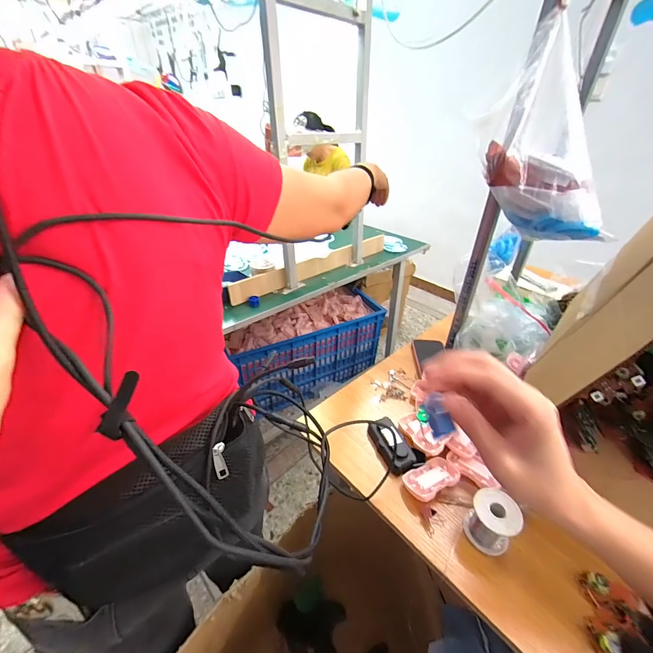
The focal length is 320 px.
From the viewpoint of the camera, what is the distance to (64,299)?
225mm

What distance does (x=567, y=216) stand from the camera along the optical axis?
19.38 inches

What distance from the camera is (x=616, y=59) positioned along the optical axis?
1.24 metres

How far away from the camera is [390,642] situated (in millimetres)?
881

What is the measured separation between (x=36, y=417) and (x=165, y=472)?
0.428 ft

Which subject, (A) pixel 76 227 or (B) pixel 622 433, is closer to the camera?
(A) pixel 76 227

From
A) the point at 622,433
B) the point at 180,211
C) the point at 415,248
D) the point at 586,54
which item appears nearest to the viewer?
the point at 180,211

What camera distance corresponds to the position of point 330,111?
70.50 inches

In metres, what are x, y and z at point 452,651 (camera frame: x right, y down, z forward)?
(0.190, 0.485, 0.477)

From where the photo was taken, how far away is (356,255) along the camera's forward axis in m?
1.26

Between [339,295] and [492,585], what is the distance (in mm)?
1509

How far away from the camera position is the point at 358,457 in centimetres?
57.8

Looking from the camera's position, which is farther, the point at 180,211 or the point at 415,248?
the point at 415,248

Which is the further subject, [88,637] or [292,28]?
[292,28]

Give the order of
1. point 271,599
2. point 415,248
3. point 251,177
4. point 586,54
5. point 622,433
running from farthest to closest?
1. point 415,248
2. point 271,599
3. point 586,54
4. point 622,433
5. point 251,177

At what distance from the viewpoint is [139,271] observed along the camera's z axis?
25.5cm

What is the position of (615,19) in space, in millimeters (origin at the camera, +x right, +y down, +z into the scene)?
(567, -601, 598)

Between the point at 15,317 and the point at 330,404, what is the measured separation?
56.1 cm

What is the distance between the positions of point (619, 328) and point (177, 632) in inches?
34.43

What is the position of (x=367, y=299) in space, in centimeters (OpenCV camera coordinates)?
(22.7, -15.0, 172.3)

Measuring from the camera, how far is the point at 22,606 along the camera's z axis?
33.8 cm

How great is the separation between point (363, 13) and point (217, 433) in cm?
113.1
